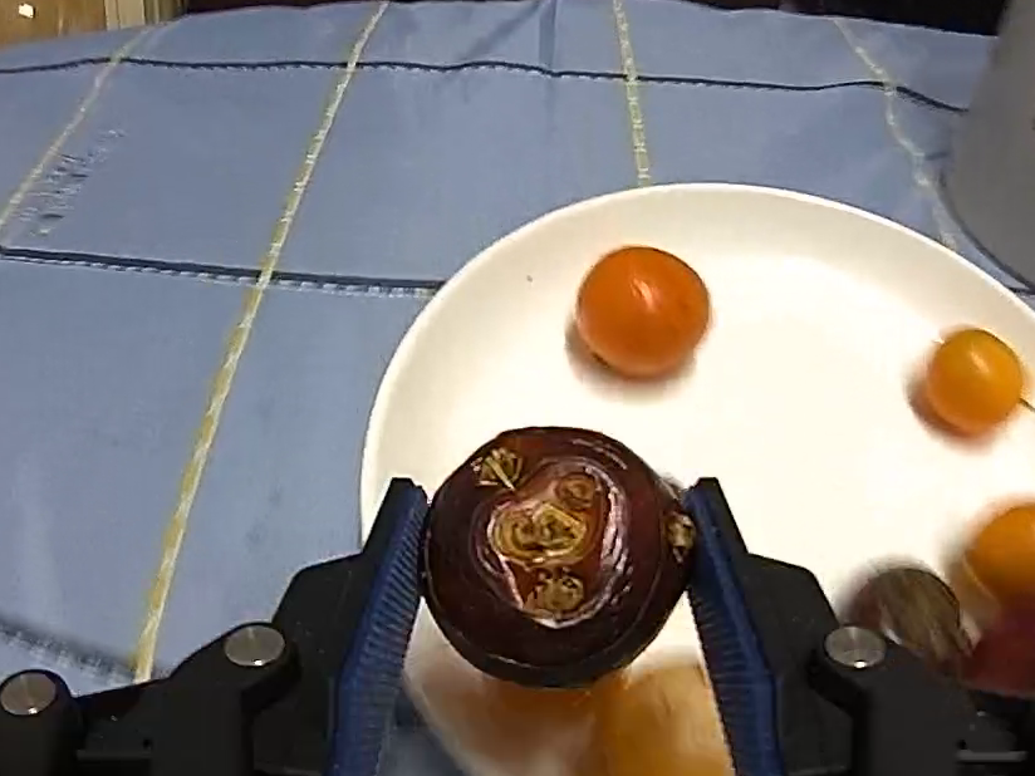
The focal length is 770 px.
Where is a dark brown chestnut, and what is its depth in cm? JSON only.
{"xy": [559, 546], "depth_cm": 10.5}
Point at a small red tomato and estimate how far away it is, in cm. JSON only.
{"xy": [1034, 643], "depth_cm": 16.1}
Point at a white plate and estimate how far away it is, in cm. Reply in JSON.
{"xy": [830, 303], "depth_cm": 29.2}
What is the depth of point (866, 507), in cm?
23.4
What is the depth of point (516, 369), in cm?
25.7
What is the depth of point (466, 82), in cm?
40.2
